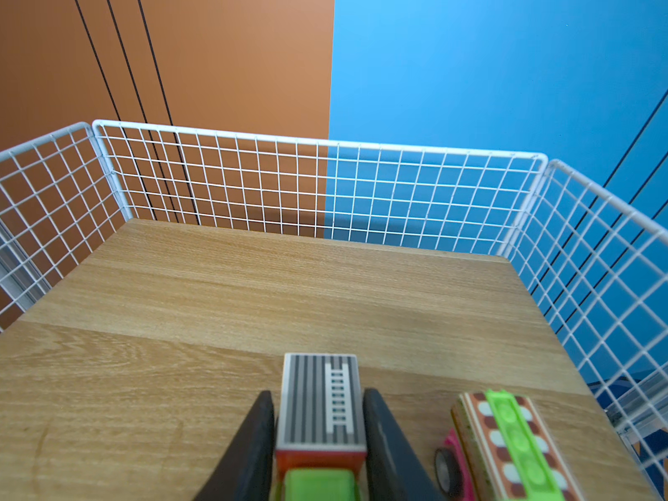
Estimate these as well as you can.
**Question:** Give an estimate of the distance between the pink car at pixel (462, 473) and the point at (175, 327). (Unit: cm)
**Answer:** about 13.7 centimeters

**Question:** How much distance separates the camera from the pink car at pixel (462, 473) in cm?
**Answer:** about 9.7 centimeters

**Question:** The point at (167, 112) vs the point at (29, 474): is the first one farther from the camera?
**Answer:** yes

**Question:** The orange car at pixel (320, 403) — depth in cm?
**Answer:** about 8.6 centimeters

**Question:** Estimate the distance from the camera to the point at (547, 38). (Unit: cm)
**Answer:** about 26.2 centimeters

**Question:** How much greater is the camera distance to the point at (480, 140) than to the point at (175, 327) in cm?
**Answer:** about 17.7 centimeters

